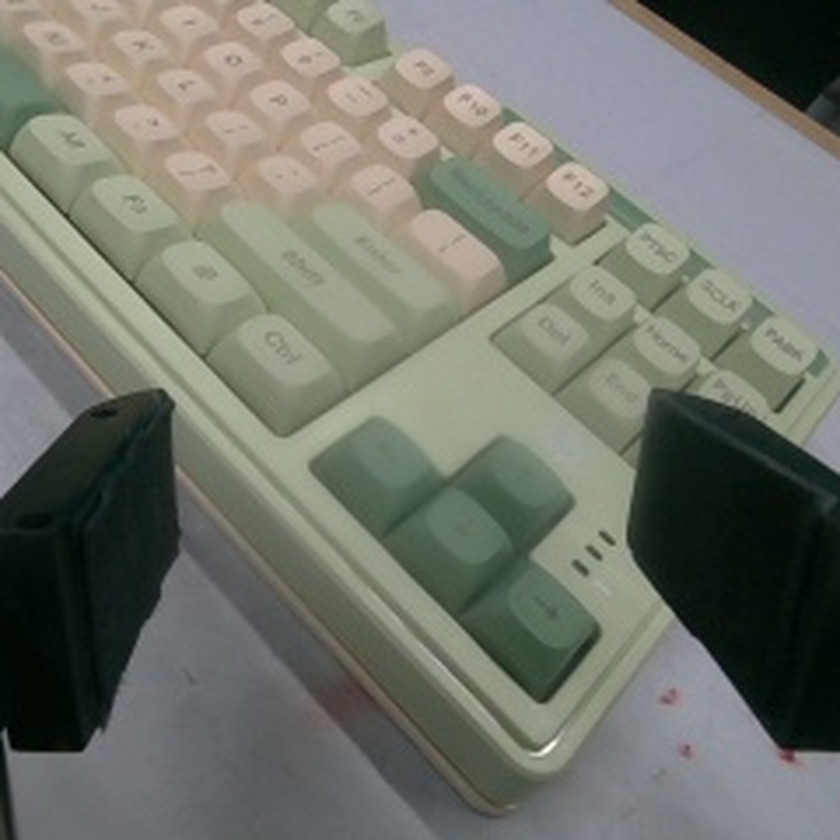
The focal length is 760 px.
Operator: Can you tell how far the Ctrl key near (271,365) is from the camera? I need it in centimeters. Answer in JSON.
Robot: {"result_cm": 14.3}
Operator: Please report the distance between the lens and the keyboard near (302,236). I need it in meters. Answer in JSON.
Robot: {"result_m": 0.173}
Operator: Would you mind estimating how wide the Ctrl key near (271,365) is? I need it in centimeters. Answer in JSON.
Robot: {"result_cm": 1.6}
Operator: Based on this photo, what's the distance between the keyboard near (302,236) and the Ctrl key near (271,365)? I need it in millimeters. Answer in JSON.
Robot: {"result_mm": 44}
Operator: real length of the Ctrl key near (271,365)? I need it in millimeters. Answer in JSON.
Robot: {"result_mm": 22}
